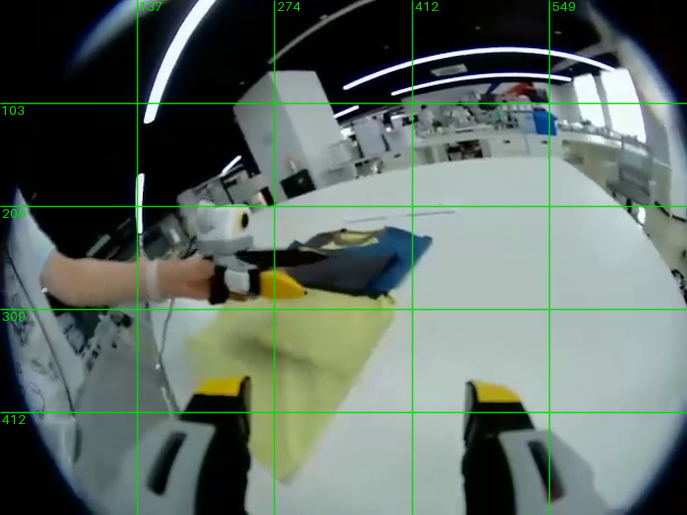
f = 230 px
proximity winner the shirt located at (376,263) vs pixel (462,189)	The shirt located at (376,263)
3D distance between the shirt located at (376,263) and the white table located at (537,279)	0.243 m
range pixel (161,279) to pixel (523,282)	0.482 m
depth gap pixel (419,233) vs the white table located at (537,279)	0.200 m
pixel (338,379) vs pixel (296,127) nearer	Pixel (338,379)
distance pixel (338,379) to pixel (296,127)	3.071 m
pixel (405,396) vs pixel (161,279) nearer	Pixel (405,396)
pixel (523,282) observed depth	0.217 m
